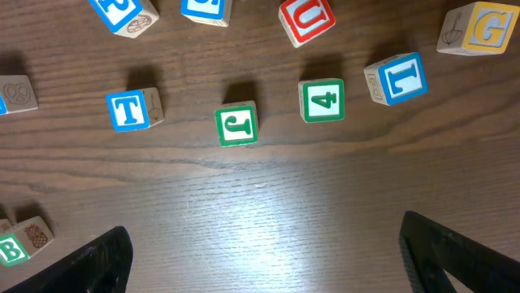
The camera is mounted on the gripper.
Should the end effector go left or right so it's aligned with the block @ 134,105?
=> left
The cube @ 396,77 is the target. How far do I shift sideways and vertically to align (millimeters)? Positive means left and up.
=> [-99, +37]
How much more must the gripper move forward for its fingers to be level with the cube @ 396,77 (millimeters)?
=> 121
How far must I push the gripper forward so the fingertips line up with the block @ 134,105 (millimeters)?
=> 125
